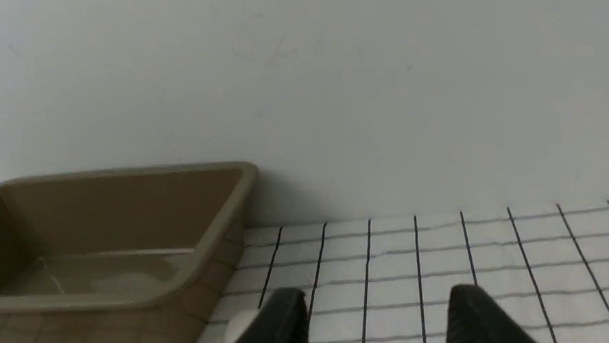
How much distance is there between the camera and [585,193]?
60.4 centimetres

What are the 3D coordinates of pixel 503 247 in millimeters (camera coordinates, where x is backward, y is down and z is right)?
(-563, 71, 184)

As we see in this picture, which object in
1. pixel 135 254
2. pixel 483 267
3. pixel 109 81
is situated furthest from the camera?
pixel 135 254

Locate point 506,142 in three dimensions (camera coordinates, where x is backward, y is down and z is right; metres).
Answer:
(-0.592, -0.028, 0.196)

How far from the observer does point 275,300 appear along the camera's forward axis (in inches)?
4.35

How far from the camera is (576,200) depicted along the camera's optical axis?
0.61 m

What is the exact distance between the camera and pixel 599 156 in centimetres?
58.4

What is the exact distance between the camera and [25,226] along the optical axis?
698mm

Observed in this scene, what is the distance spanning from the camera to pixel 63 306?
457 mm

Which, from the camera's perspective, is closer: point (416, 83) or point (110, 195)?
point (416, 83)

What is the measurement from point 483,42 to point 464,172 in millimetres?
133

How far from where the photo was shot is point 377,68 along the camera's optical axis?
0.58 m

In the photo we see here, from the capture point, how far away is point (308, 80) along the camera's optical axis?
1.958 feet

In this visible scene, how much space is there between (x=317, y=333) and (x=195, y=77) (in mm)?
274

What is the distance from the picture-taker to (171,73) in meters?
0.62

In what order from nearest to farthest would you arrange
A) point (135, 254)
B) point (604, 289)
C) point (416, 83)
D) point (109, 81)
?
1. point (604, 289)
2. point (416, 83)
3. point (109, 81)
4. point (135, 254)

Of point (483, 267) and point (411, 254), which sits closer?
point (483, 267)

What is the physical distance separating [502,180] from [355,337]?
234 millimetres

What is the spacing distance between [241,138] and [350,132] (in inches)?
4.38

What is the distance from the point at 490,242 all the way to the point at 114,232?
1.278 ft

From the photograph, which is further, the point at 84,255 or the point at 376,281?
the point at 84,255

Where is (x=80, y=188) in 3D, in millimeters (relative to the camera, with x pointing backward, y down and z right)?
(-667, 17, -230)

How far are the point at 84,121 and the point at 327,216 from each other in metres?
0.27
